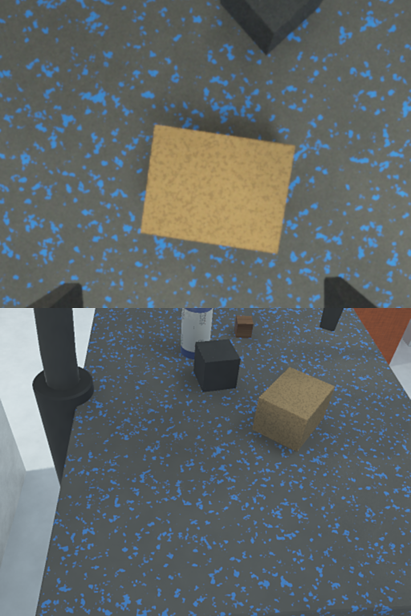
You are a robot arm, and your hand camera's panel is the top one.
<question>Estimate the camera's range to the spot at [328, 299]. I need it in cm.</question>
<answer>That's 8.9 cm.</answer>
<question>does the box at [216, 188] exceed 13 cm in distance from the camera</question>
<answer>Yes.</answer>
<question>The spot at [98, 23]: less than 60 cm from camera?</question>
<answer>Yes.</answer>
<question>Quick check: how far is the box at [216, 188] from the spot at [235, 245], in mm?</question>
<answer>Approximately 41 mm.</answer>
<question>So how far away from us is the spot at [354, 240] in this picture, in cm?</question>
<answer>26.7 cm from the camera.</answer>
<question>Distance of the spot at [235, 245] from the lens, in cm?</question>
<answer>Maybe 21.5 cm.</answer>
